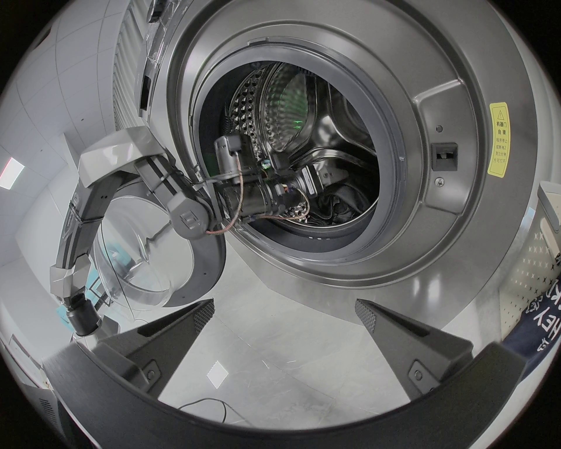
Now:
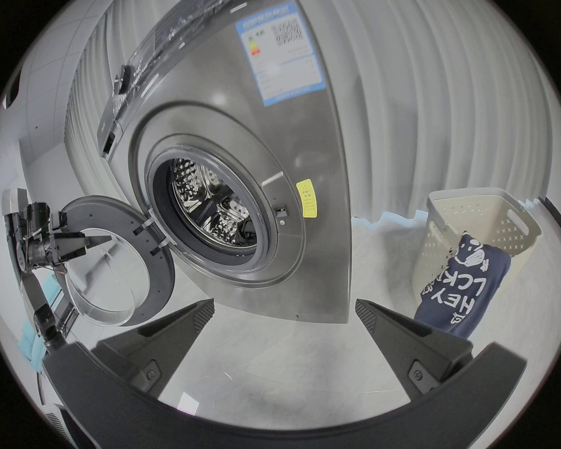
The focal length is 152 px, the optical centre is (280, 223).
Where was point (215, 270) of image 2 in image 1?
[279, 255]
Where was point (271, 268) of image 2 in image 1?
[374, 263]
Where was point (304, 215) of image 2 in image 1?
[489, 170]
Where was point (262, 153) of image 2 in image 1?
[423, 39]
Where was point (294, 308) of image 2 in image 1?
hidden
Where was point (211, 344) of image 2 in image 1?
[257, 336]
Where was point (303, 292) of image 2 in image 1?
[404, 300]
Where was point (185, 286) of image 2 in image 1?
[235, 265]
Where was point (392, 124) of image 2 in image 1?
out of view
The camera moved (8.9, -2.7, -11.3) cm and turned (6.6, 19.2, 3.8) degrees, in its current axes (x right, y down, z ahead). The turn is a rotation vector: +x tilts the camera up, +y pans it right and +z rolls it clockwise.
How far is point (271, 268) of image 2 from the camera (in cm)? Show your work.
In image 1: (374, 263)
Lens distortion: too large to triangulate
Depth ~ 32.6 cm
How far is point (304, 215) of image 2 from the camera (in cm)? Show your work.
In image 1: (489, 170)
Lens distortion: too large to triangulate
Depth ~ 21.1 cm
